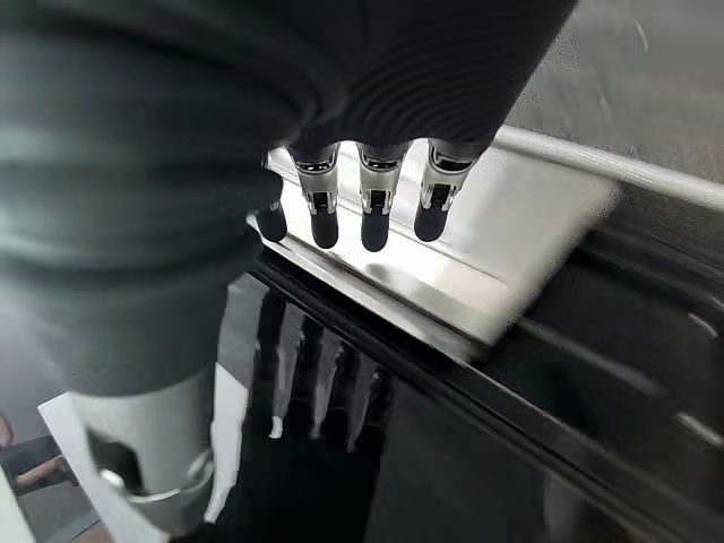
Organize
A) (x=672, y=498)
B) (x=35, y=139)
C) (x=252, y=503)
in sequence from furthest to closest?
1. (x=252, y=503)
2. (x=672, y=498)
3. (x=35, y=139)

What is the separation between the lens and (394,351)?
139 millimetres

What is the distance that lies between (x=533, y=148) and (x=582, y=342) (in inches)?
3.85

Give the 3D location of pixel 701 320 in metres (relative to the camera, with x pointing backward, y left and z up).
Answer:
(-0.123, -0.124, -0.010)

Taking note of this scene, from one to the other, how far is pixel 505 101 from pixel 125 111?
6.2 cm

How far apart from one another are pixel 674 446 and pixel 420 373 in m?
0.08

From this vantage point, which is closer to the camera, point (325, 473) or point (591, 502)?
point (591, 502)

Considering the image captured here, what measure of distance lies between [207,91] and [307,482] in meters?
0.15

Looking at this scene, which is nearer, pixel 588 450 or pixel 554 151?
pixel 588 450

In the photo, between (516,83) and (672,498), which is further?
(672,498)

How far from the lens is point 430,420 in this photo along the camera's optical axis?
127 mm

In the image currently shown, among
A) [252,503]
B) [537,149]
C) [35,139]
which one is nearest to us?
[35,139]

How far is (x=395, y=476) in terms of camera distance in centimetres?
12.0

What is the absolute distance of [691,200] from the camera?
0.456ft

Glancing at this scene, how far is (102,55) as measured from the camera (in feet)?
0.10

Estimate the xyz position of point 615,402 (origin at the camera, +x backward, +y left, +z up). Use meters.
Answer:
(-0.121, -0.092, -0.037)

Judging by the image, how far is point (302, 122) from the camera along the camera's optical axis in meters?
0.05

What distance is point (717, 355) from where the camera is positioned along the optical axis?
11.8 centimetres

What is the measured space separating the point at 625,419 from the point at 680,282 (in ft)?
0.18

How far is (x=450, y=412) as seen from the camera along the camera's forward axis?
4.96 inches

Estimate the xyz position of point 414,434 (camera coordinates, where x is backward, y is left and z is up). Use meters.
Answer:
(-0.125, -0.024, -0.050)

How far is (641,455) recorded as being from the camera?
0.11 metres

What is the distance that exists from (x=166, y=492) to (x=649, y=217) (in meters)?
0.19
